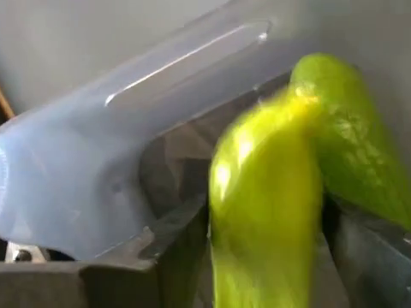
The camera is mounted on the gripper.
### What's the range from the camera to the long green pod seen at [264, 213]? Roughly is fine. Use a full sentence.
The depth at the long green pod seen at [264, 213] is 9 cm.

